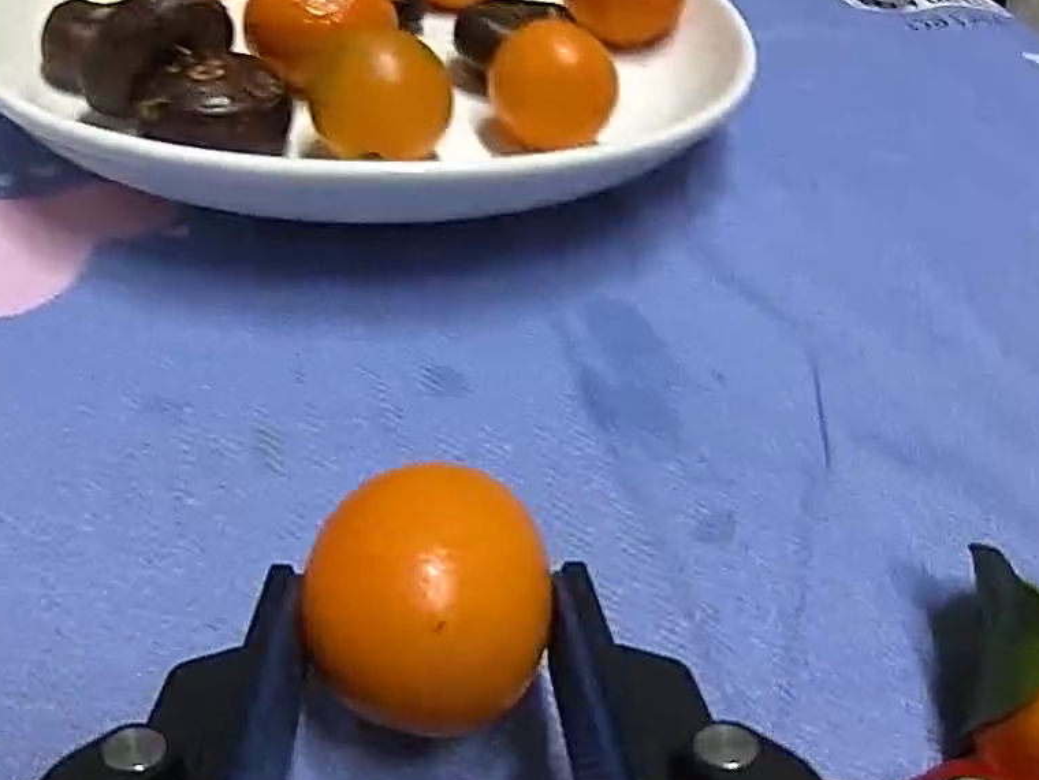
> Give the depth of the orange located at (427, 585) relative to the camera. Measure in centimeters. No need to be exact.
10 cm.
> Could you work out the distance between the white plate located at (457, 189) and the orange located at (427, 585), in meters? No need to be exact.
0.10 m.
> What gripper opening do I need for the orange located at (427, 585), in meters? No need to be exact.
0.03 m.
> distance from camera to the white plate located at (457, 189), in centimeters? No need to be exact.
17 cm.
